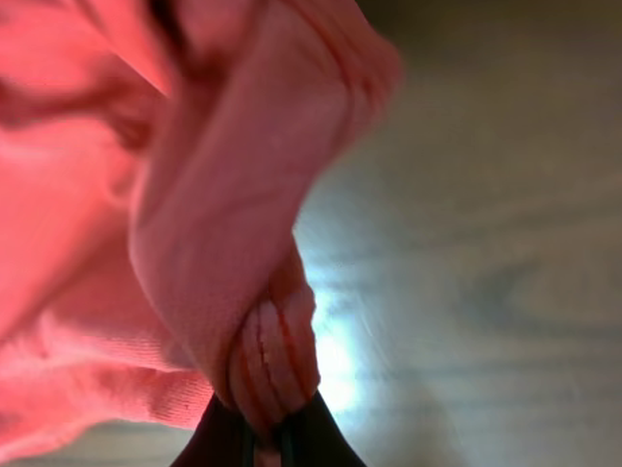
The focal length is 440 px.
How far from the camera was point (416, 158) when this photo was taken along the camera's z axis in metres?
0.199

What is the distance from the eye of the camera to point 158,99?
182 millimetres

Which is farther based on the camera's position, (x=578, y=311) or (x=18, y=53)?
(x=578, y=311)

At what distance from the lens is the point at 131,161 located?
19.4 cm

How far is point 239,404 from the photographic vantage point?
0.231ft

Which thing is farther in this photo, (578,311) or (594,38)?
(578,311)

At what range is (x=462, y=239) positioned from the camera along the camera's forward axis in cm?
20.9

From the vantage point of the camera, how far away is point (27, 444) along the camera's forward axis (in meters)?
0.256

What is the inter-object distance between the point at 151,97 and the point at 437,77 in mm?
122

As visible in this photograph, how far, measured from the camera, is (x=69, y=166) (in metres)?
0.198

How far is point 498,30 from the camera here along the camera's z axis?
183 mm

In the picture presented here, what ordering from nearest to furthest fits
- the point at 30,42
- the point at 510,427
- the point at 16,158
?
the point at 30,42, the point at 16,158, the point at 510,427

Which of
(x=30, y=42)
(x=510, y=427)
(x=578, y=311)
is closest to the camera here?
(x=30, y=42)

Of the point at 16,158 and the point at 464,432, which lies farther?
the point at 464,432

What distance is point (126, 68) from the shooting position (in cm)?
17.8

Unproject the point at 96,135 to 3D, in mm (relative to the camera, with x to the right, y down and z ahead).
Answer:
(-97, -44, 188)

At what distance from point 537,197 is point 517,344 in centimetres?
7.3

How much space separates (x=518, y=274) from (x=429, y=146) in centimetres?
7.4

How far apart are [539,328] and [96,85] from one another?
23.3cm

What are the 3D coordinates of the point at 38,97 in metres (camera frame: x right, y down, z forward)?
(-0.123, -0.061, 0.185)

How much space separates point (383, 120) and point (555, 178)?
78 mm

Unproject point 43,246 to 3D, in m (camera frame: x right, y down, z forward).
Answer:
(-0.141, 0.007, 0.217)

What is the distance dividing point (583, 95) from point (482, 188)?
0.172 ft
